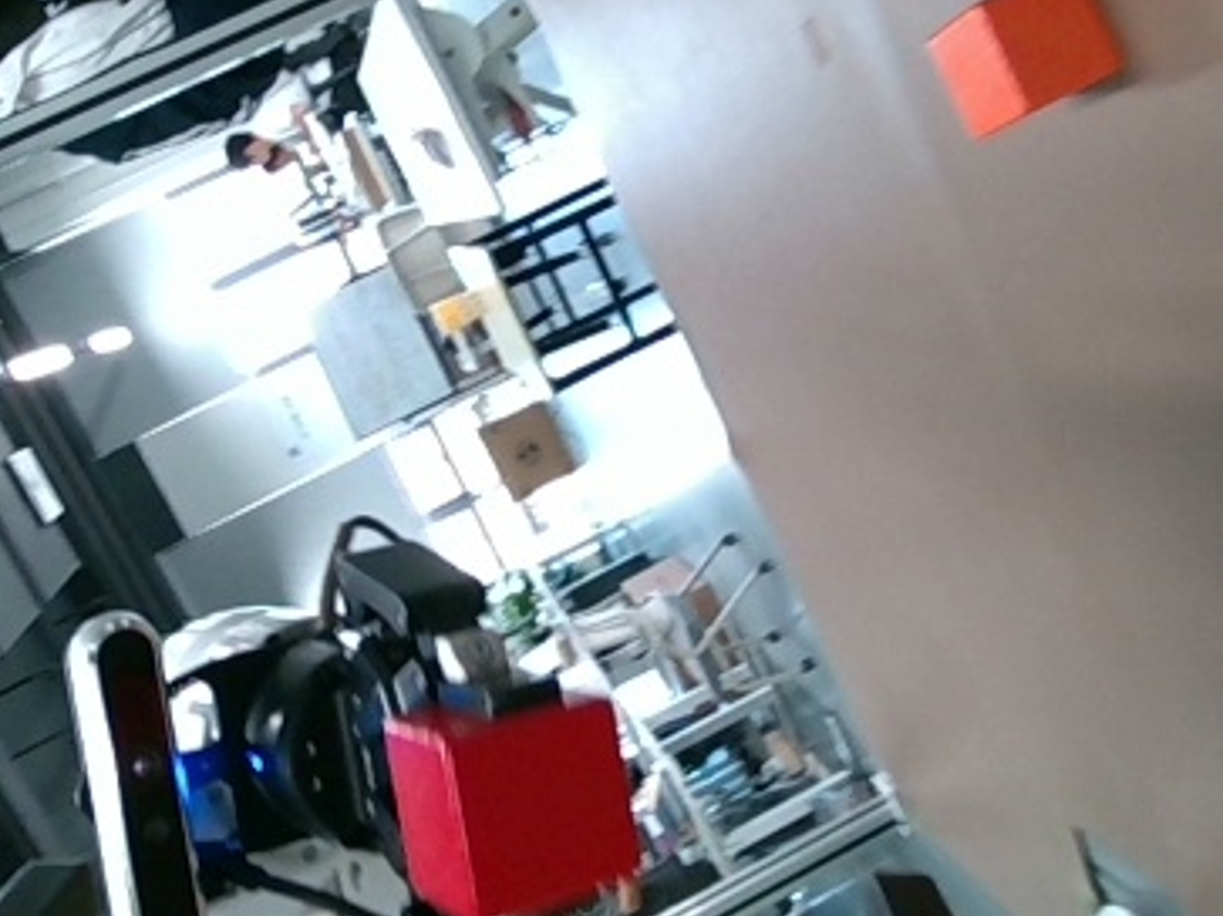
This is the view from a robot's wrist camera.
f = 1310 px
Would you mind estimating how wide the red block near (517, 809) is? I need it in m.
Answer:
Something like 0.058 meters.
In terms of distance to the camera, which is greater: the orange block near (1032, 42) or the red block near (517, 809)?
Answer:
That would be the orange block.
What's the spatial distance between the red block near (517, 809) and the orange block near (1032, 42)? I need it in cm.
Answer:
I'd say 38.4 centimeters.
